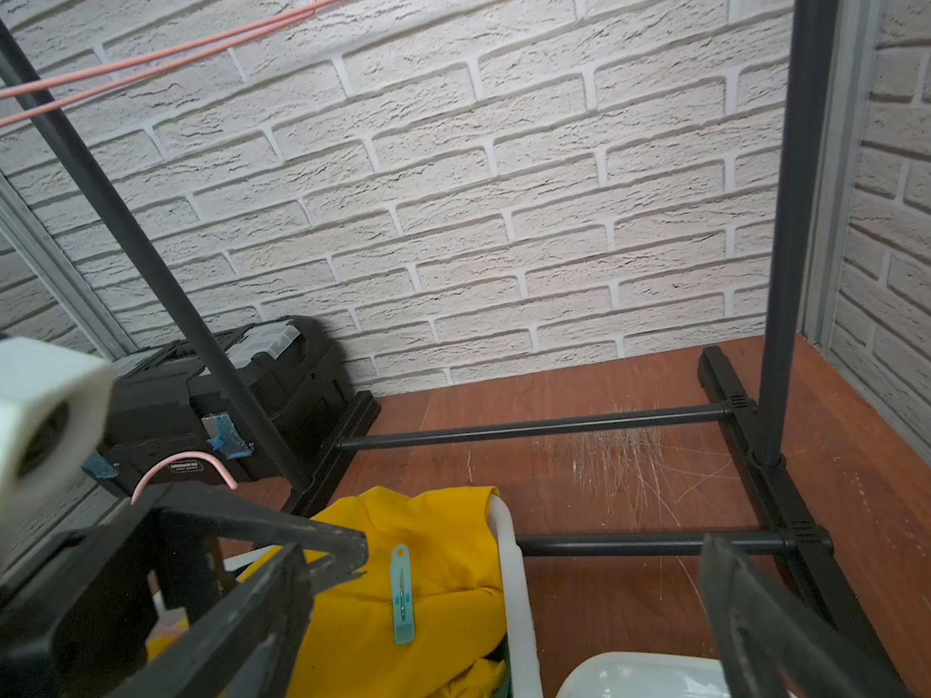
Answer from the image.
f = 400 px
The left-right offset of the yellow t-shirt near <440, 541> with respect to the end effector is 6 cm to the left.
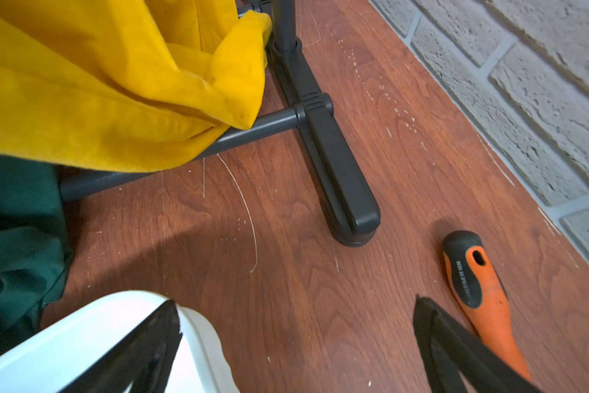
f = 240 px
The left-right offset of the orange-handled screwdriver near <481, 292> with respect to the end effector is 13 cm to the right.
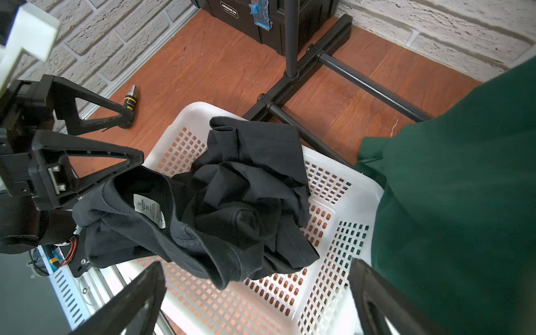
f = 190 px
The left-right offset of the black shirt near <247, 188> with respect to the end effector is 2 cm to the left.
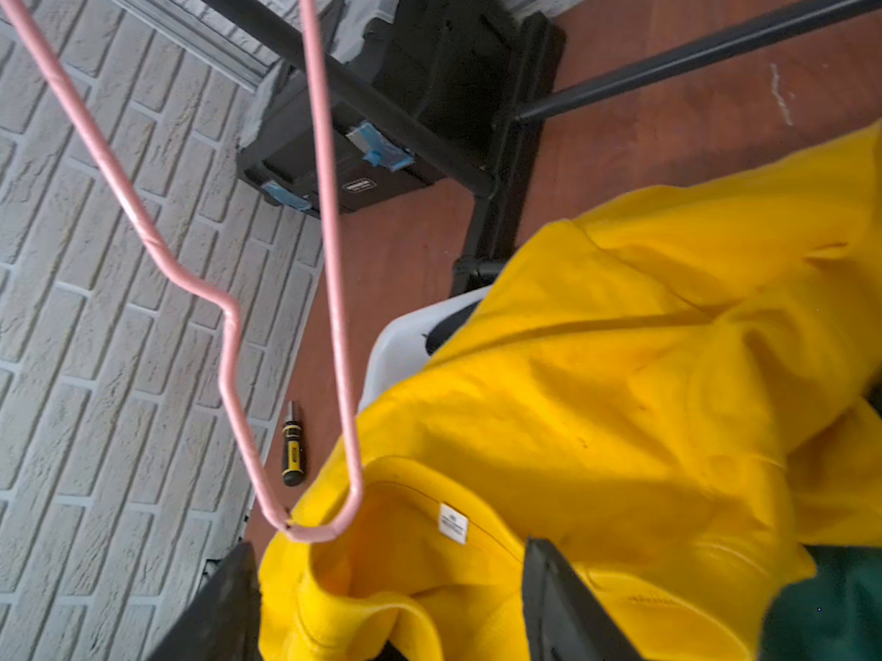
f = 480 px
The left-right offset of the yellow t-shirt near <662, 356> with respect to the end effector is 11 cm to the right.
